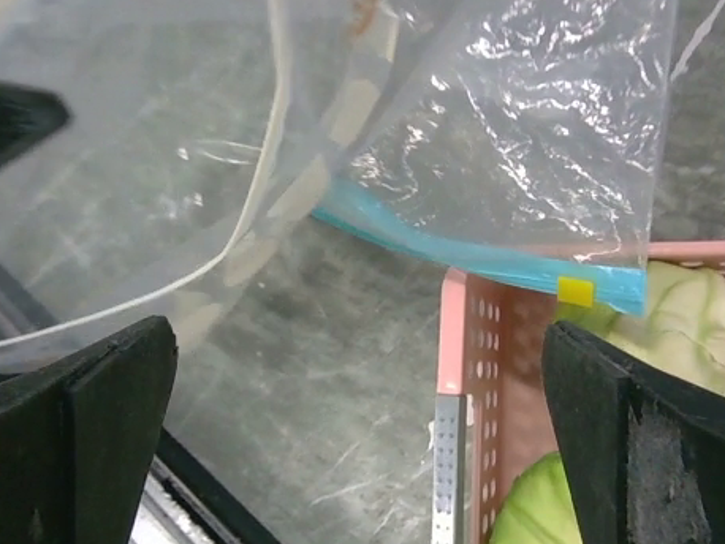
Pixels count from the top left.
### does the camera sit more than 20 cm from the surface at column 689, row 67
Yes.

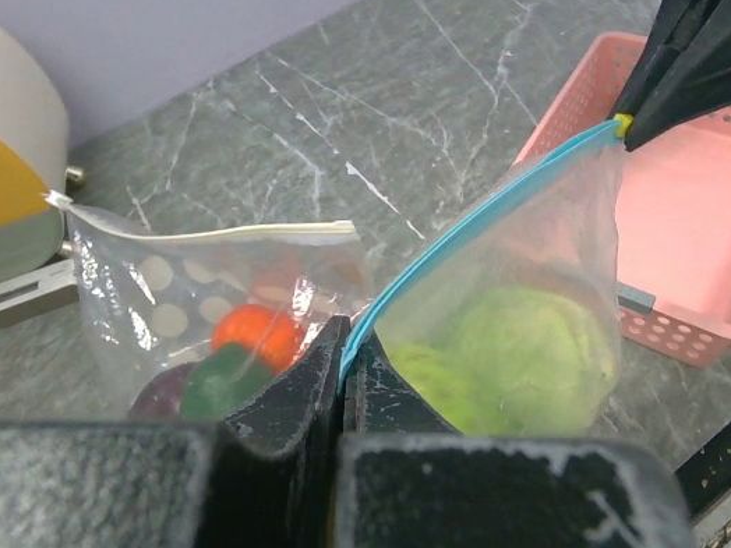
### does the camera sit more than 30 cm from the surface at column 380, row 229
Yes.

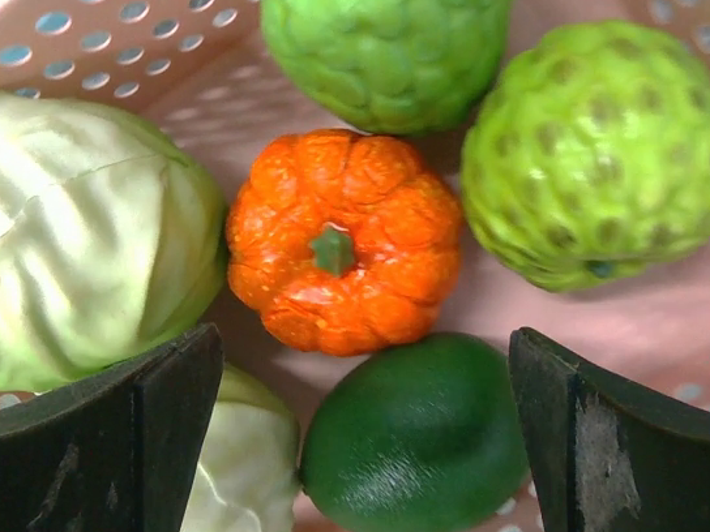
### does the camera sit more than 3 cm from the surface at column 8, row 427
Yes.

